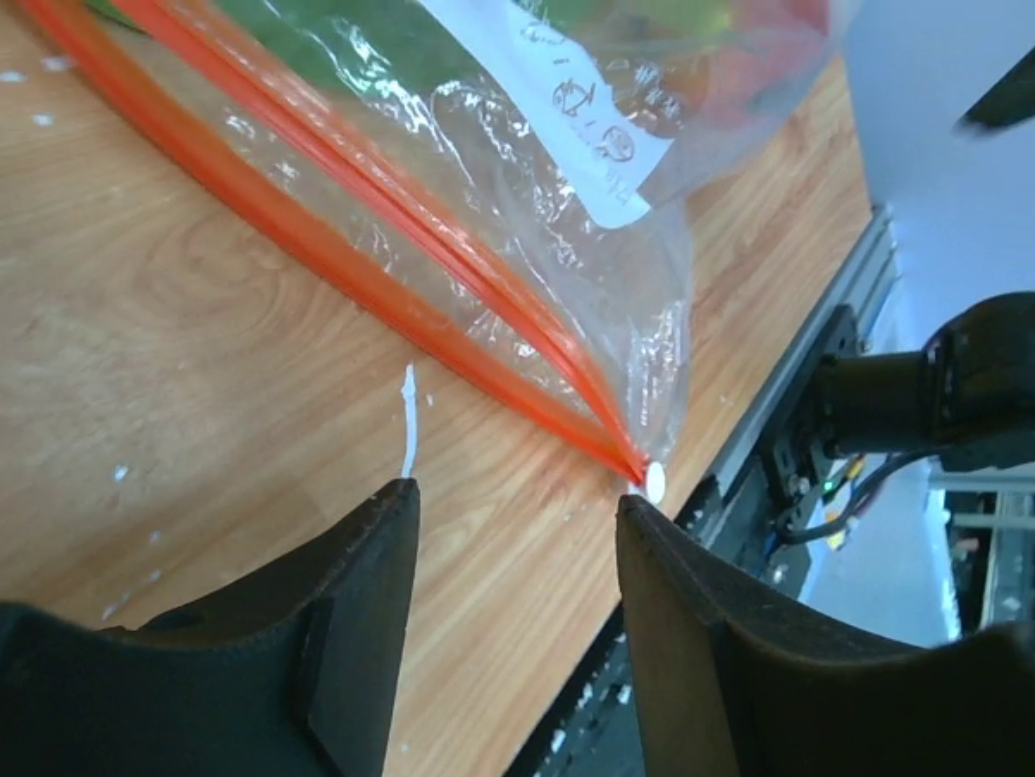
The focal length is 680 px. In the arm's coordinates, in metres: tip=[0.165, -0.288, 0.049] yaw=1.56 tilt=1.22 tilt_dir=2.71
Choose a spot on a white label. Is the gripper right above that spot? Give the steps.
White label: pixel (605, 155)
Going straight down, the gripper lands at: (390, 503)
Gap right in the image ~ 0.027 m
Gap up in the image ~ 0.094 m
Image right, in the arm's axes = (cos(yaw), sin(yaw)) = (cos(1.56), sin(1.56)) = (0.011, 1.000)
Image up, in the arm's axes = (-sin(yaw), cos(yaw)) = (-1.000, 0.011)
Move = gap right * image right + gap up * image up = 0.027 * (0.011, 1.000) + 0.094 * (-1.000, 0.011) = (-0.094, 0.028) m
Goal = tip + move = (0.165, -0.288) + (-0.094, 0.028) = (0.071, -0.260) m
Distance to move = sqrt((-0.094)**2 + 0.028**2) = 0.098 m
Lined up (within 0.02 m)? 0.098 >= 0.02, so no
